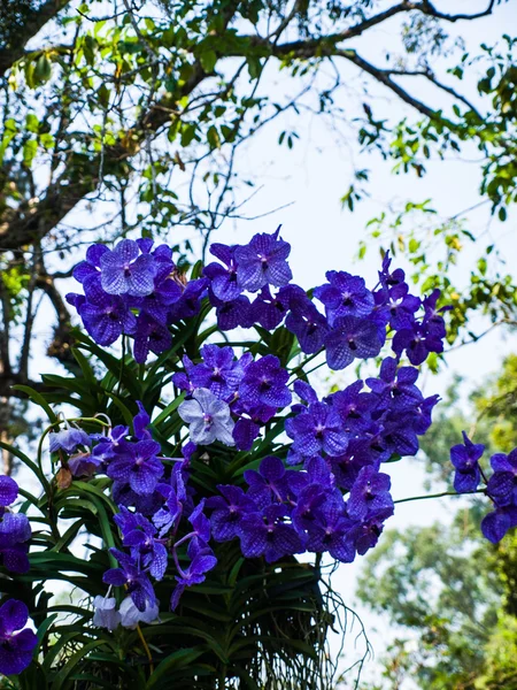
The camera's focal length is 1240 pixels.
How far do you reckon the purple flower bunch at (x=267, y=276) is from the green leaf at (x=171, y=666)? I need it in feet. 2.0 ft
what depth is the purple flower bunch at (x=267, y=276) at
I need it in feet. 6.4 ft
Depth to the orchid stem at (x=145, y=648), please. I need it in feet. 6.1 ft
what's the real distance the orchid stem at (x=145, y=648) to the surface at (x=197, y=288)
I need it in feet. 1.9 ft
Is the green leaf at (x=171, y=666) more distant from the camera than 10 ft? no
